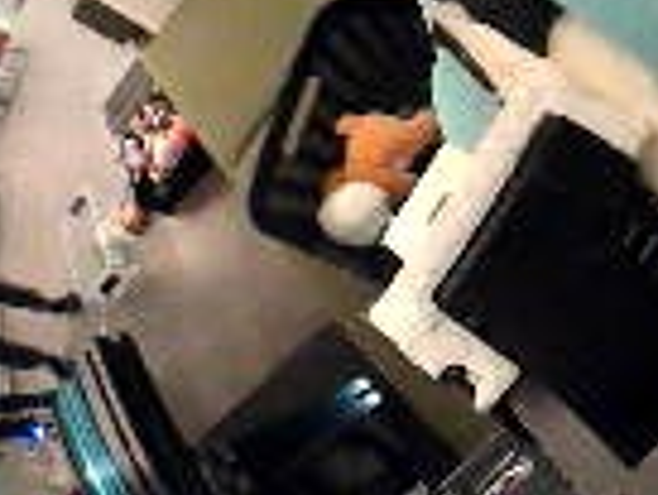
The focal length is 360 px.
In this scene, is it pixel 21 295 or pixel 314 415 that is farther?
pixel 21 295

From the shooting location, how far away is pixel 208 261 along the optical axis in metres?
1.311

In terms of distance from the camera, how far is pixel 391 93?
1.584 feet

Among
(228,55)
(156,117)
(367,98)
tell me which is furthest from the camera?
(156,117)

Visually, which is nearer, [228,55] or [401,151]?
[401,151]

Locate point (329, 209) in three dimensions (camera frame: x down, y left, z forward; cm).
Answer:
(-4.4, 0.0, 41.7)

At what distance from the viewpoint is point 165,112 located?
49.69 inches

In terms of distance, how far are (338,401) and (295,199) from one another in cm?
27.4

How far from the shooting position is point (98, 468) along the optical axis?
0.307 m

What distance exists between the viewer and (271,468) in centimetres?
30.4

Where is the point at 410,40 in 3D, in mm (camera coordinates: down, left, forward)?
(-261, -104, 409)

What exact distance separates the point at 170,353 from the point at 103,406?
1174 millimetres

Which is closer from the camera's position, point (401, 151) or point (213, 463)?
point (213, 463)

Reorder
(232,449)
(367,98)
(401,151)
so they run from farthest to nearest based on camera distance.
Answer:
1. (367,98)
2. (401,151)
3. (232,449)

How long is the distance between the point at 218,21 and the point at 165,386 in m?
1.341

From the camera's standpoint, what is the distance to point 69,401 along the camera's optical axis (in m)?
0.345

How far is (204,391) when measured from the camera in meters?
1.266

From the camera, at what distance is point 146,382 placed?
335 millimetres

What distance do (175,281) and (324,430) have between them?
1.170 meters

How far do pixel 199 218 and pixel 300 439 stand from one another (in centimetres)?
114.8

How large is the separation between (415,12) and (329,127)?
0.185 m

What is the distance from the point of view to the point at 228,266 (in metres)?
1.262

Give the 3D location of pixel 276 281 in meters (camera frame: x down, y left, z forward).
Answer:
(0.110, 0.170, 1.161)
